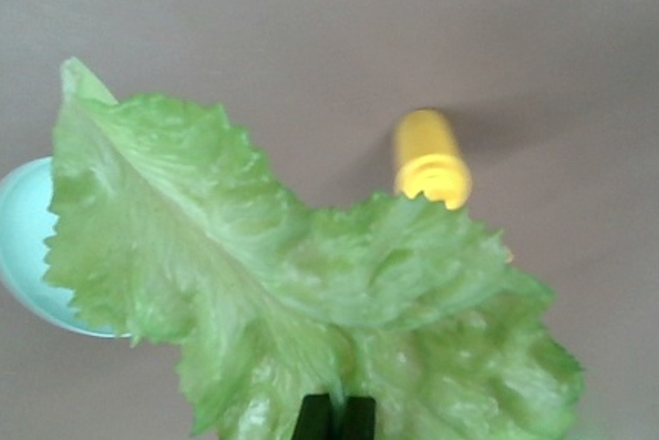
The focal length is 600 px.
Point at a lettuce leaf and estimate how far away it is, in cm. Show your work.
Position in the image: (299, 299)
Opposite edges: (49, 205), (567, 427)
Size in pixels = sqrt((567 - 49)^2 + (427 - 205)^2) = 564 px
Actual size: about 14.4 cm
Depth = focal length * actual size / size in pixels = 600 * 14.4 / 564 = 15.3 cm
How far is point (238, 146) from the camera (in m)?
0.15
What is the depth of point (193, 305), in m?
0.16
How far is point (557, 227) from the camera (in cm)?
58.9
